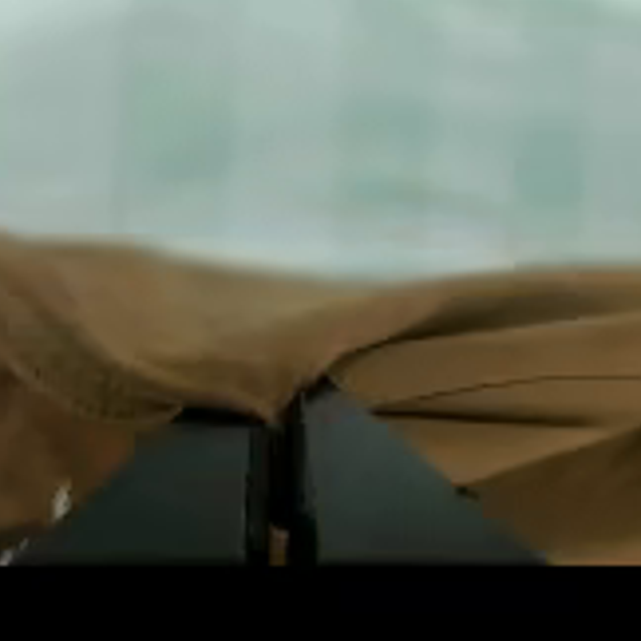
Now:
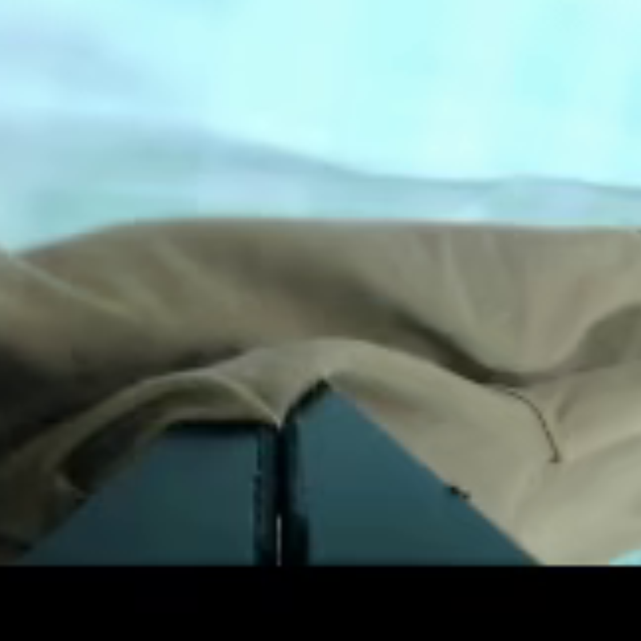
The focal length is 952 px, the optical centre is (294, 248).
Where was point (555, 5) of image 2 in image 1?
[559, 115]
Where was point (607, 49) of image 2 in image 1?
[630, 142]
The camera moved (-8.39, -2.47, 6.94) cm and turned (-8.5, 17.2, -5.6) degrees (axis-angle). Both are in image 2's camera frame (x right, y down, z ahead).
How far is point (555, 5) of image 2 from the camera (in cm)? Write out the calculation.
Match in image 1: (559, 115)
Lens distortion: small
With the camera's turn undone = (559, 115) rotated by (8.5, -17.2, 5.6) degrees = (288, -13)
Parallax in x = 288 - 555 = -267 px
Pixels from centre = 288 - 294 = -6 px
Depth = (focal length * move right - pixels from centre * move ahead) / parallax = (952 * (-8.39) - (-6) * 6.94) / (-267) = (-7987.28 - (-41.64)) / (-267) = -7945.64 / (-267) = 29.8 cm
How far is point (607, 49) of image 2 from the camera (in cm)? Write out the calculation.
Match in image 1: (630, 142)
Lens distortion: small
With the camera's turn undone = (630, 142) rotated by (8.5, -17.2, 5.6) degrees = (351, 24)
Parallax in x = 351 - 607 = -256 px
Pixels from centre = 351 - 294 = 57 px
Depth = (focal length * move right - pixels from centre * move ahead) / parallax = (952 * (-8.39) - 57 * 6.94) / (-256) = (-7987.28 - 395.58) / (-256) = -8382.86 / (-256) = 32.7 cm
